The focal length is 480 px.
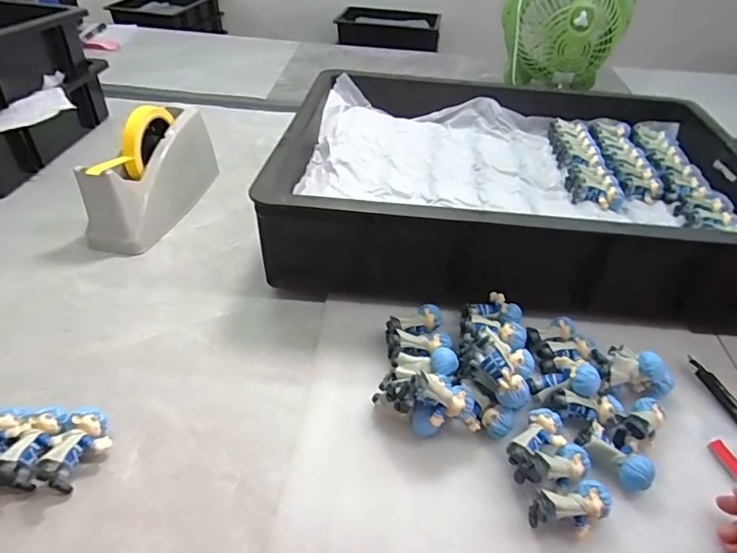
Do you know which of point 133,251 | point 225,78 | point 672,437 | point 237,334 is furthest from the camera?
point 225,78

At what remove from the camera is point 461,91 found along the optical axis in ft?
2.39

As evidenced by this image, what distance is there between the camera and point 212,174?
0.72 m

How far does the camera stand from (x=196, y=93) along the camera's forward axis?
37.42 inches

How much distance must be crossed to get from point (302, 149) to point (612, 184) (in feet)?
1.29

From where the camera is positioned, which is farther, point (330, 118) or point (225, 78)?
point (225, 78)

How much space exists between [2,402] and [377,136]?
20.05 inches

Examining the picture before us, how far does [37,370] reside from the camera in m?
0.46

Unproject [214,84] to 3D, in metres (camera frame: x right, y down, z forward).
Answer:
(-0.315, -0.397, 1.017)

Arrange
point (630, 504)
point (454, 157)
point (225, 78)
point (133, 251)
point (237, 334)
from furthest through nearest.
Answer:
point (225, 78) → point (454, 157) → point (133, 251) → point (237, 334) → point (630, 504)

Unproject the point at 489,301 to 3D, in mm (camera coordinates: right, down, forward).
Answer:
(130, 26, 499)

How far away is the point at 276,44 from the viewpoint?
1.24 m

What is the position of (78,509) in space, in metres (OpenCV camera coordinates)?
(-0.213, 0.172, 0.373)

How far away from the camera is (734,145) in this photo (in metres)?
0.58

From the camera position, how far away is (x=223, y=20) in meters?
2.35

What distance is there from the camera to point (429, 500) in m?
0.37

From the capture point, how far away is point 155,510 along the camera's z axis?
371 millimetres

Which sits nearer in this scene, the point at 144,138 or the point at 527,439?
the point at 527,439

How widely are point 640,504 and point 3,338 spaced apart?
0.60 m

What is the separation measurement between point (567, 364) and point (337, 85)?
0.55m

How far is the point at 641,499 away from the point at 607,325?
0.621 feet

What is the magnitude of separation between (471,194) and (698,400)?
0.33 meters

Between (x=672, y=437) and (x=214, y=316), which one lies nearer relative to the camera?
(x=672, y=437)
